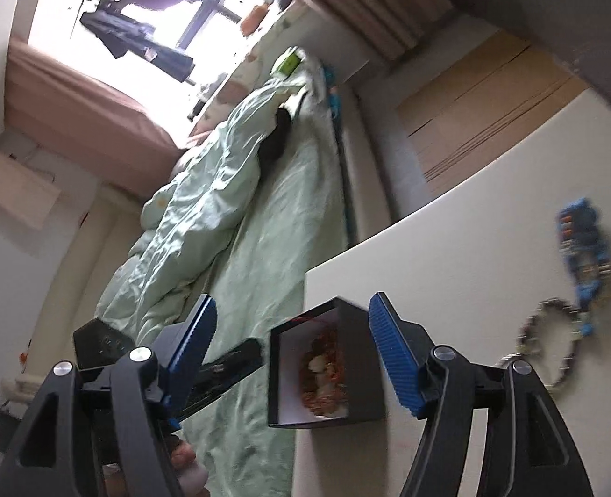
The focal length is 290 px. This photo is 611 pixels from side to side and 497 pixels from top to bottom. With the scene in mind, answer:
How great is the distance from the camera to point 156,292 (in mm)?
914

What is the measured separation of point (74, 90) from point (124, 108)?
46.4cm

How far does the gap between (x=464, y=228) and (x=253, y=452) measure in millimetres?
395

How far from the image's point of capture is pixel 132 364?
6.6cm

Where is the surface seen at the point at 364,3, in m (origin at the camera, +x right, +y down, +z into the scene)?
(0.312, -1.186, 1.003)

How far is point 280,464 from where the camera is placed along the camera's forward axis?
292mm

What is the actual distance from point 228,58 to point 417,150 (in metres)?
1.826

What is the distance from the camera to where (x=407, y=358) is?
0.083 meters

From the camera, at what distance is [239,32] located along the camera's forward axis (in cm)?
180.6

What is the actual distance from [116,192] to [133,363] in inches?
108.19

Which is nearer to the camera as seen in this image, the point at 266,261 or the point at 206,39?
the point at 266,261

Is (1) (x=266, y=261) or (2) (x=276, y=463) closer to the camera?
(2) (x=276, y=463)

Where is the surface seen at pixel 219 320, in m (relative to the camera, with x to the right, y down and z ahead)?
(-0.186, 0.159, 0.597)

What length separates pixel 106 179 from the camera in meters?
2.011

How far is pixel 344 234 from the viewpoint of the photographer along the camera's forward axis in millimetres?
585

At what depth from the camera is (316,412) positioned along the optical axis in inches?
10.55

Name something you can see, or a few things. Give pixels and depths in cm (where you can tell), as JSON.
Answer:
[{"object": "bangle", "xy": [548, 345]}, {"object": "box", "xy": [359, 373], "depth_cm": 23.6}, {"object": "blue bracelet", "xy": [586, 246]}]

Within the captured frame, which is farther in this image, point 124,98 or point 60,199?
point 60,199
